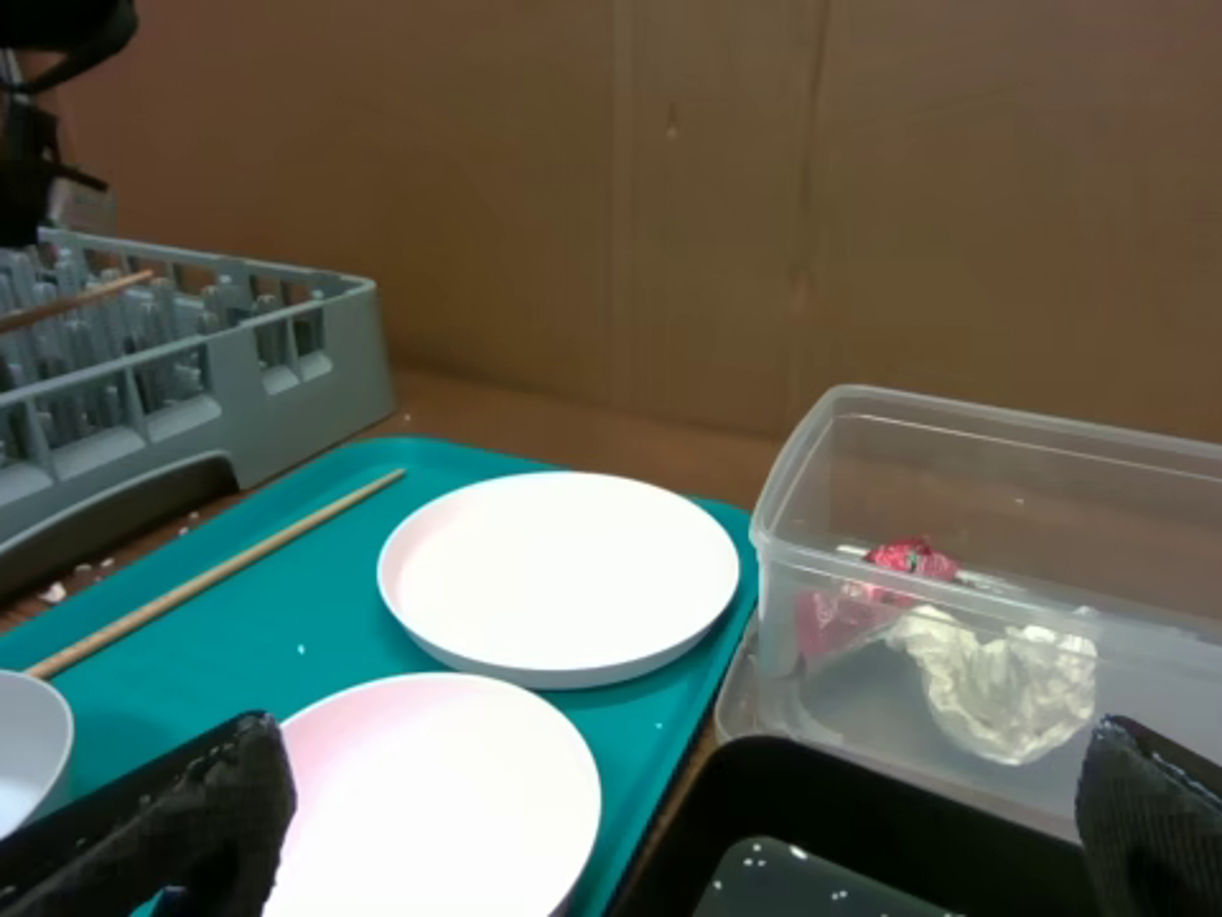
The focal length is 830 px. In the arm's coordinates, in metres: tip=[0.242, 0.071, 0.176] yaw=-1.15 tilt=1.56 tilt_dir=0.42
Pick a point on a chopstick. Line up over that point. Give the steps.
Chopstick: pixel (192, 587)
Where the gripper would land: below the picture
Error right in the picture ~ -0.241 m
Error up in the picture ~ 0.278 m
Picture right, in the arm's axes = (cos(yaw), sin(yaw)) = (cos(-1.15), sin(-1.15)) = (0.408, -0.913)
Picture up, in the arm's axes = (-sin(yaw), cos(yaw)) = (0.913, 0.408)
Move = error right * picture right + error up * picture up = -0.241 * (0.408, -0.913) + 0.278 * (0.913, 0.408) = (0.155, 0.333) m
Target = tip + move = (0.242, 0.071) + (0.155, 0.333) = (0.397, 0.404) m
Distance to move = sqrt(0.155**2 + 0.333**2) = 0.367 m
Already lined up (within 0.02 m)? 0.367 >= 0.02, so no
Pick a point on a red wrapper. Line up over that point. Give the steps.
Red wrapper: pixel (836, 620)
Where the gripper would land: below the picture
Error right in the picture ~ 0.065 m
Error up in the picture ~ 0.184 m
Picture right, in the arm's axes = (cos(yaw), sin(yaw)) = (cos(-1.15), sin(-1.15)) = (0.408, -0.913)
Picture up, in the arm's axes = (-sin(yaw), cos(yaw)) = (0.913, 0.408)
Move = error right * picture right + error up * picture up = 0.065 * (0.408, -0.913) + 0.184 * (0.913, 0.408) = (0.195, 0.016) m
Target = tip + move = (0.242, 0.071) + (0.195, 0.016) = (0.437, 0.087) m
Distance to move = sqrt(0.195**2 + 0.016**2) = 0.196 m
Already lined up (within 0.02 m)? 0.196 >= 0.02, so no
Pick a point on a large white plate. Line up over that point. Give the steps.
Large white plate: pixel (561, 571)
Where the gripper would land: below the picture
Error right in the picture ~ -0.056 m
Error up in the picture ~ 0.306 m
Picture right, in the arm's axes = (cos(yaw), sin(yaw)) = (cos(-1.15), sin(-1.15)) = (0.408, -0.913)
Picture up, in the arm's axes = (-sin(yaw), cos(yaw)) = (0.913, 0.408)
Move = error right * picture right + error up * picture up = -0.056 * (0.408, -0.913) + 0.306 * (0.913, 0.408) = (0.257, 0.176) m
Target = tip + move = (0.242, 0.071) + (0.257, 0.176) = (0.499, 0.247) m
Distance to move = sqrt(0.257**2 + 0.176**2) = 0.311 m
Already lined up (within 0.02 m)? 0.311 >= 0.02, so no
